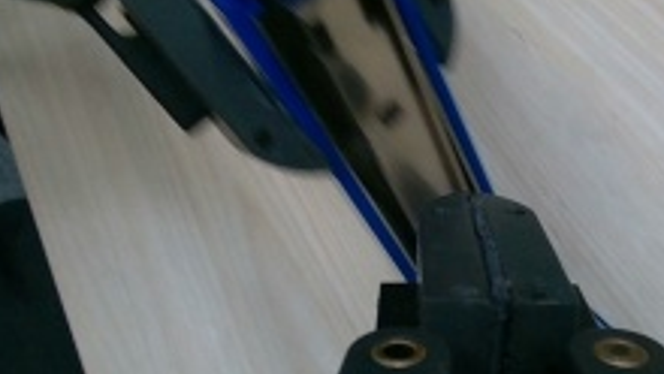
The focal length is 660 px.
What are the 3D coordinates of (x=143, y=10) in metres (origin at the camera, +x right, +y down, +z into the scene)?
(-0.026, -0.025, 0.096)

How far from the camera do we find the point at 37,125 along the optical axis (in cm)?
26.3

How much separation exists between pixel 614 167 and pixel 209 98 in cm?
14.5

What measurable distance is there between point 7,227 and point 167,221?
0.272 feet

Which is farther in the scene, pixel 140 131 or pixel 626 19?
pixel 140 131

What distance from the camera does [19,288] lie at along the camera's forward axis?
253mm

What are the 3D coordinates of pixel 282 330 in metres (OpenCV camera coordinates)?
(-0.014, 0.044, 0.201)

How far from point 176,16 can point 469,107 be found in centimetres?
14.1

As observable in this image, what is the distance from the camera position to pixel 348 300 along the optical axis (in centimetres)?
20.1

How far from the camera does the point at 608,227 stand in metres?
0.190

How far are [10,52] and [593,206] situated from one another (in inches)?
9.28

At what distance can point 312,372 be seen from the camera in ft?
0.634

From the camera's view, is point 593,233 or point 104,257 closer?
point 593,233

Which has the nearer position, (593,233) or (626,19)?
(593,233)

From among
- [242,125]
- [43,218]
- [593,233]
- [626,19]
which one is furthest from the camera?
[43,218]

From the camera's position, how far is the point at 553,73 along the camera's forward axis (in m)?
0.219

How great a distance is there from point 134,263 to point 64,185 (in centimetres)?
4.5

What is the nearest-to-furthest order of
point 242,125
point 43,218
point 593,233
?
point 242,125 → point 593,233 → point 43,218

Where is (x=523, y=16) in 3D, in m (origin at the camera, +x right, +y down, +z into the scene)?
(0.070, -0.062, 0.232)

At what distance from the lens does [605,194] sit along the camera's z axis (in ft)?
0.639

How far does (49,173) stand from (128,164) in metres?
0.030

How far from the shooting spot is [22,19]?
0.292 meters

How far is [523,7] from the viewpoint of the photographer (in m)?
0.234
